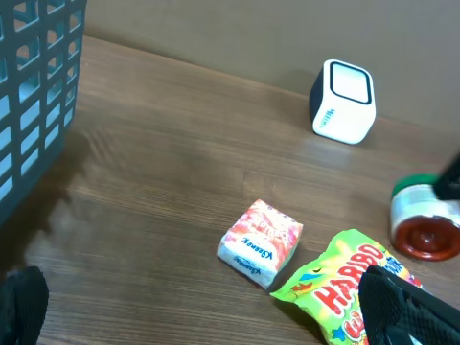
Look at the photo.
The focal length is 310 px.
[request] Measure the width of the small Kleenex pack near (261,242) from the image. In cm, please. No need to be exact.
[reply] 6 centimeters
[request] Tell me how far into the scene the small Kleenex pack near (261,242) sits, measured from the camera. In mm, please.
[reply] 268 millimeters
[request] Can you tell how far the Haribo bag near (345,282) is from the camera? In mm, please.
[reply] 259 millimeters
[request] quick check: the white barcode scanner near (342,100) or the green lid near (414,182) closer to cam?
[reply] The green lid
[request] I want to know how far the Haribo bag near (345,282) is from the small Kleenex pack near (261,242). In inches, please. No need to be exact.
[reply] 3 inches
